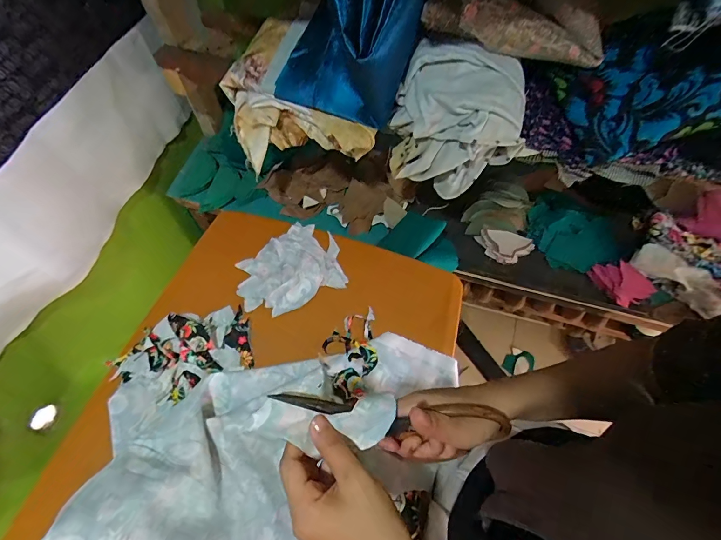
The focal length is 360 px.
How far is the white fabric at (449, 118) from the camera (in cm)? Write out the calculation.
Endpoints: (452, 42), (452, 199)
True size ≈ 24.1 cm
Size in the image = 199 - 42 = 157 px
Depth = focal length · true size / size in the image = 360 · 24.1 / 157 = 55.3 cm
